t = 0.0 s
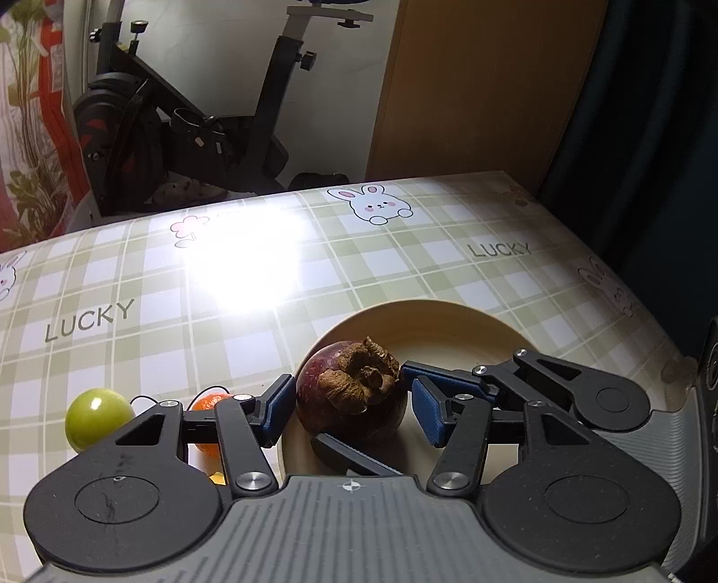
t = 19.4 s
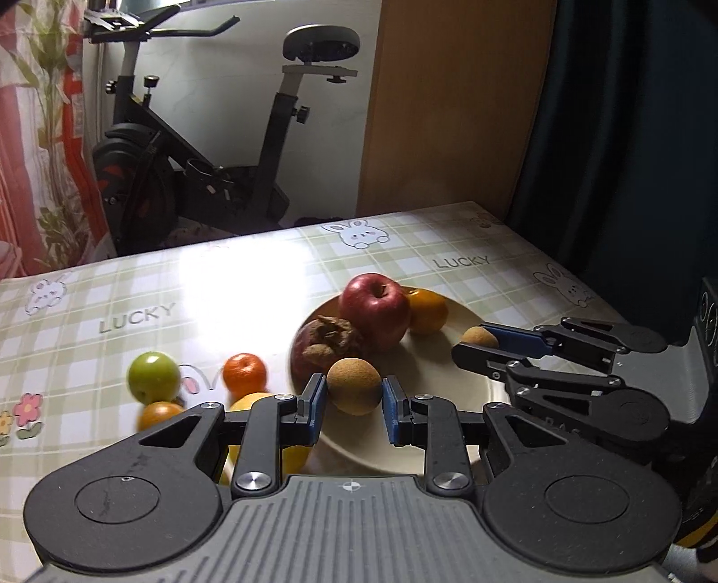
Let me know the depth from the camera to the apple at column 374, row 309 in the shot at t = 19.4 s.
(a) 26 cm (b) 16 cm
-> a
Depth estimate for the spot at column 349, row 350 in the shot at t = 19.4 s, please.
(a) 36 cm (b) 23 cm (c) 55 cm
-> b
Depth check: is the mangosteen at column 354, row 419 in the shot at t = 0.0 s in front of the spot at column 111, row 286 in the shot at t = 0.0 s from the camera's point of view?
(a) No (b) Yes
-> b
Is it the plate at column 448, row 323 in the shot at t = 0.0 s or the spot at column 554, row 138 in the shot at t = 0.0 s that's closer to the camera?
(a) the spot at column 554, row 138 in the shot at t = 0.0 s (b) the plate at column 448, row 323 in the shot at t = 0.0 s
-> b
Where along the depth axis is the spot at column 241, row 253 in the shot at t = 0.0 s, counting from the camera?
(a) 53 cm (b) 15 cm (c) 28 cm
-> c
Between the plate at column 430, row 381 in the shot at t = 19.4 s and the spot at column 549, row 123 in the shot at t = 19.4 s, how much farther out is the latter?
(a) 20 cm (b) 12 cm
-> a
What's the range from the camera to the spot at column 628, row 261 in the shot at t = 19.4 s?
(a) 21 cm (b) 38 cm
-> b
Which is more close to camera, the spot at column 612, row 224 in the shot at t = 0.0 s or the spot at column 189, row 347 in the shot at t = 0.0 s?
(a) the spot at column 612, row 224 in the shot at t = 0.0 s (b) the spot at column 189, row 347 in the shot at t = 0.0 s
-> b
